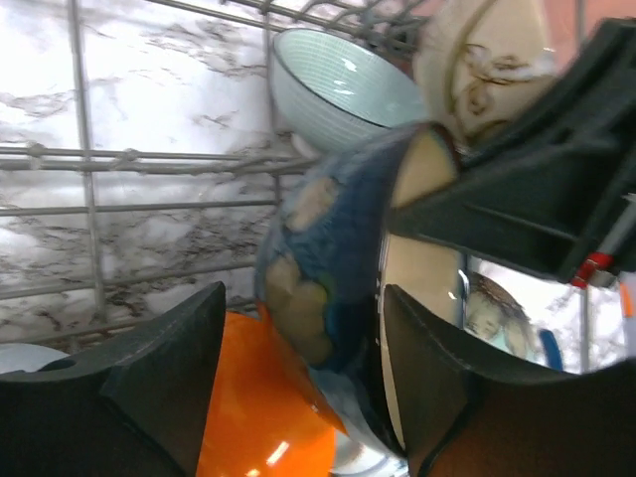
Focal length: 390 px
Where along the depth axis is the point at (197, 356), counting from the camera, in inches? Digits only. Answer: 4.5
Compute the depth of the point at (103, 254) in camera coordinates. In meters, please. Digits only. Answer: 0.236
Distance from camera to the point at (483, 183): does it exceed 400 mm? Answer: no
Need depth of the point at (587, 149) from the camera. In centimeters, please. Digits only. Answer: 14.6
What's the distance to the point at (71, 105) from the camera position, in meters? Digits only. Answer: 0.226
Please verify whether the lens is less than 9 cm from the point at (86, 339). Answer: no
